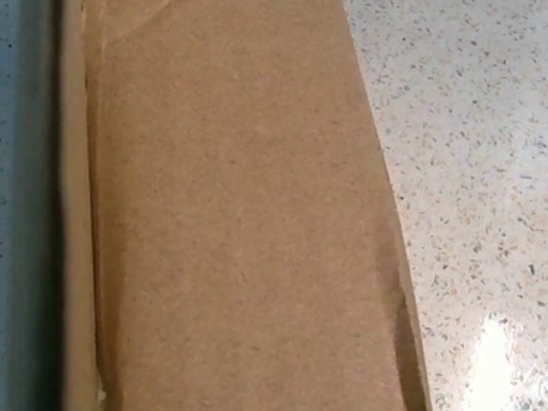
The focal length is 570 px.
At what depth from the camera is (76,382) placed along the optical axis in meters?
0.06

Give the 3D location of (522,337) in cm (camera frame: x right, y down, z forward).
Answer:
(11.4, 6.1, 26.0)

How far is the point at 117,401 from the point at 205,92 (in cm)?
4.7

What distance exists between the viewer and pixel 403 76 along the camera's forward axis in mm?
330

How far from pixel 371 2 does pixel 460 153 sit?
115 millimetres

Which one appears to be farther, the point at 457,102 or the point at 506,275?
the point at 457,102

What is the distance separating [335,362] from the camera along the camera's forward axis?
2.79 inches

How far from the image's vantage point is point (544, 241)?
28.8cm

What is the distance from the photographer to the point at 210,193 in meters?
0.08

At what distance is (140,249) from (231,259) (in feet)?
0.04

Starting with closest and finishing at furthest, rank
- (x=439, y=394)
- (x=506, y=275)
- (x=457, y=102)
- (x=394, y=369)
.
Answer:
1. (x=394, y=369)
2. (x=439, y=394)
3. (x=506, y=275)
4. (x=457, y=102)

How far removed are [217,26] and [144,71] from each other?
0.02 m

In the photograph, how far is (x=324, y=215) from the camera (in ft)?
0.27

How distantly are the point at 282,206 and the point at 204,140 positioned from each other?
1.5cm

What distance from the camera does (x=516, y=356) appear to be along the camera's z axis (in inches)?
10.06

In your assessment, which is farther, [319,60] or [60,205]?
[319,60]

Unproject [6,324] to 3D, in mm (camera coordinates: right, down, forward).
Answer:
(-112, 50, 229)

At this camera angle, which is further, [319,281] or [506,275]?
[506,275]

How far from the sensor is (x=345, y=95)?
9.3 centimetres

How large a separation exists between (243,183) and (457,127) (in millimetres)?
261

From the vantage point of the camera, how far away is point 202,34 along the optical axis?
94 mm

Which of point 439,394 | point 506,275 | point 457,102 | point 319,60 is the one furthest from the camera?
point 457,102

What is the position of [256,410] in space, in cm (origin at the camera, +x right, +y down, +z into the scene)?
(-0.2, 2.4, 6.6)
